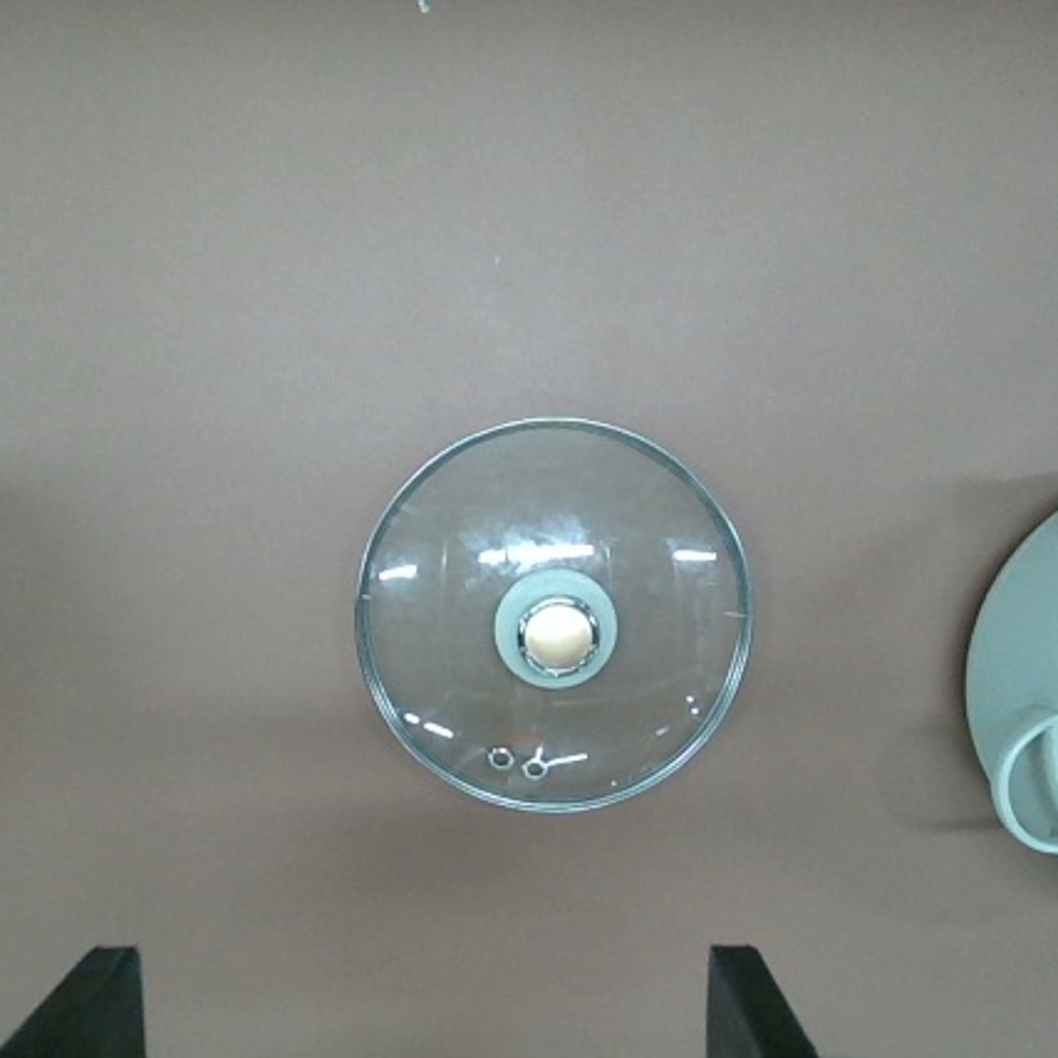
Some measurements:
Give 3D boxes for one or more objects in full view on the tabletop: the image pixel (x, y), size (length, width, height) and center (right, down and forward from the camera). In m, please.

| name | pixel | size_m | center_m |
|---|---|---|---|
| glass pot lid | [553, 615] | [0.233, 0.231, 0.056] | [0.016, 0.055, 0.555] |

